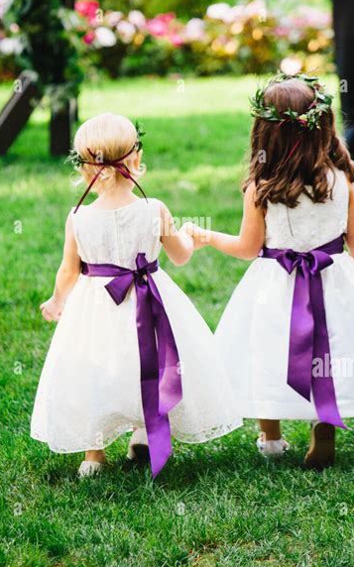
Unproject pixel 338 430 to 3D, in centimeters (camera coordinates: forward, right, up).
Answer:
(316, 52, -48)

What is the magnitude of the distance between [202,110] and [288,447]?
5659 mm

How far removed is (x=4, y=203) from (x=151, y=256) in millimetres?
2796

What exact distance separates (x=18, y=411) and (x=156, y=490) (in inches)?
27.0

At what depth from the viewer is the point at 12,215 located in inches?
206

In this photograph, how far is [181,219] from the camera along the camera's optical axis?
5043mm

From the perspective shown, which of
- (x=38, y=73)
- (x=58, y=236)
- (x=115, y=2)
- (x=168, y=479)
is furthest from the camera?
(x=115, y=2)

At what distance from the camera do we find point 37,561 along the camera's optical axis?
2346 mm

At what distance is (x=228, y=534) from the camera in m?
2.48

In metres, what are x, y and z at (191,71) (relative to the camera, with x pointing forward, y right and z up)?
(10.86, 0.17, 2.38)

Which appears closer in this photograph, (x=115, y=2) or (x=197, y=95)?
(x=197, y=95)

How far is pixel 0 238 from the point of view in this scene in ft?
16.0

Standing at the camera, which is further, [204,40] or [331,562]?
[204,40]

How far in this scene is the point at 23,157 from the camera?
6.54m

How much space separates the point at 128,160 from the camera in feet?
8.99

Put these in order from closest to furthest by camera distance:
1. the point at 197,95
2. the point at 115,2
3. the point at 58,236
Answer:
the point at 58,236 → the point at 197,95 → the point at 115,2

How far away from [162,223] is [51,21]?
3.91 m

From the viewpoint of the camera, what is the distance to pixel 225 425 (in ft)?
9.25

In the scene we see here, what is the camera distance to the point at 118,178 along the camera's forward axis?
9.06 feet

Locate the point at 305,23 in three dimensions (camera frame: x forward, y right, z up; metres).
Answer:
(10.55, 1.41, 2.85)

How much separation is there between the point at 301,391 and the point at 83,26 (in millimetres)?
4275

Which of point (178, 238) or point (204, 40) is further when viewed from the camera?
point (204, 40)

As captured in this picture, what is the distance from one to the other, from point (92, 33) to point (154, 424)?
6.07 metres
